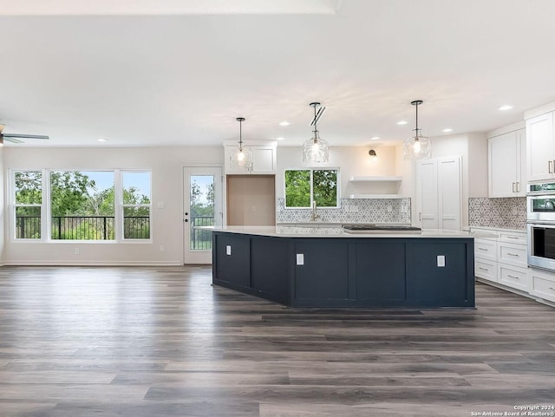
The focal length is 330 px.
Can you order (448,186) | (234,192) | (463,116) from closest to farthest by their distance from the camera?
(463,116)
(448,186)
(234,192)

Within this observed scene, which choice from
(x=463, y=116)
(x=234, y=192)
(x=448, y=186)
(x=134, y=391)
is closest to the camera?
(x=134, y=391)

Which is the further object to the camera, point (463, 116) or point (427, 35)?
point (463, 116)

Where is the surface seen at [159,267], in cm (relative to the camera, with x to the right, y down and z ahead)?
(-238, 118, 660)

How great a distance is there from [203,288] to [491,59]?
431 cm

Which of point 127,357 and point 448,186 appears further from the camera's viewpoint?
point 448,186

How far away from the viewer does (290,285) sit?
3861 millimetres

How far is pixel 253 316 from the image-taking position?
3.53 metres

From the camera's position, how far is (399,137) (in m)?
6.01

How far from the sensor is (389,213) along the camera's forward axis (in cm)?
663

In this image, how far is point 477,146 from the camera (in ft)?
18.2

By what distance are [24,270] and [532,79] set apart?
8.24 meters

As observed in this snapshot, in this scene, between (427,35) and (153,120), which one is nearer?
(427,35)

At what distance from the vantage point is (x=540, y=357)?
2.54m

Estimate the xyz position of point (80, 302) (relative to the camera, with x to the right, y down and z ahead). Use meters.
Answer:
(-2.44, 1.17, 4.07)

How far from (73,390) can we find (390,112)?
4381 mm

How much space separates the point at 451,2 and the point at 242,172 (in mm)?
4667

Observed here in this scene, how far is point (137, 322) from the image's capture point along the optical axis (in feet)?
11.1

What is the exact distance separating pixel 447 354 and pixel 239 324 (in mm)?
1848

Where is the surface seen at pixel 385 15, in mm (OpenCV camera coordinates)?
(712, -1276, 2168)

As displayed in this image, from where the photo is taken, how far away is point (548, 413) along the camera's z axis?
1.85 m

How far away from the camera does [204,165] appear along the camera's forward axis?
22.4 ft

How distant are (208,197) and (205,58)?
4329mm
